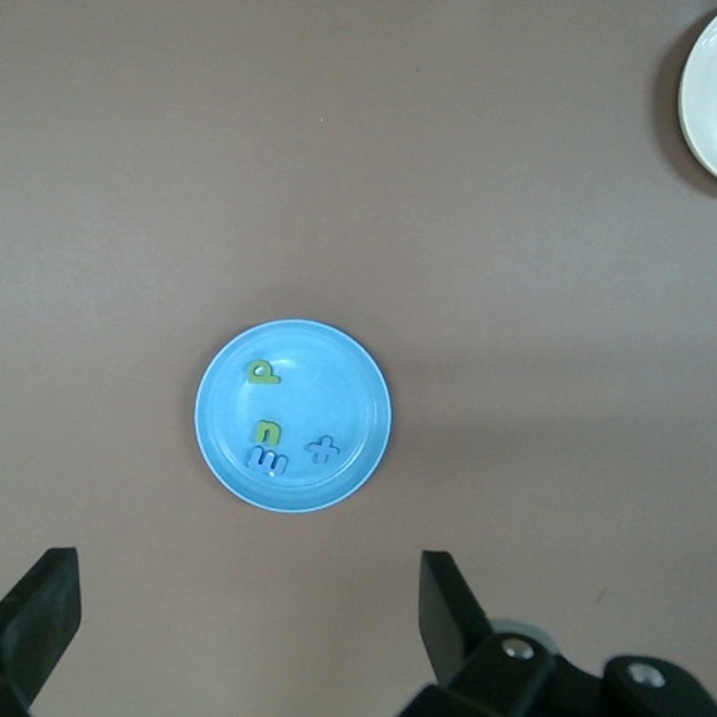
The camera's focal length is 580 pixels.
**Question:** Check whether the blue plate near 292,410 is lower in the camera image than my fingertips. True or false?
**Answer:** false

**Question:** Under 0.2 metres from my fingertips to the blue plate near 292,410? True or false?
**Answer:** false

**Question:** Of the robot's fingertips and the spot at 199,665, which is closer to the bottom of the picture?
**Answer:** the spot at 199,665

